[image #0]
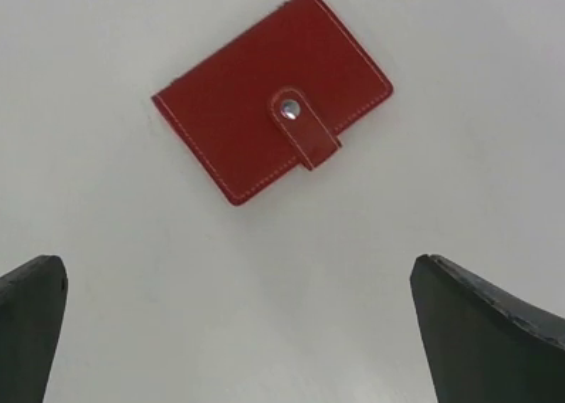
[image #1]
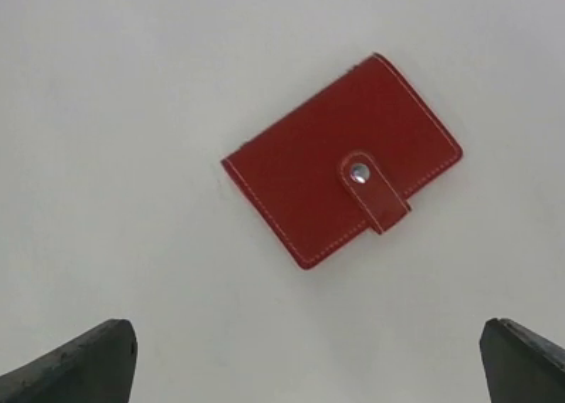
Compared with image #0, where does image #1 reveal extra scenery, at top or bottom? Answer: Top.
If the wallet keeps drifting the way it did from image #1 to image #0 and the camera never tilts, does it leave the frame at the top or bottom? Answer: Top.
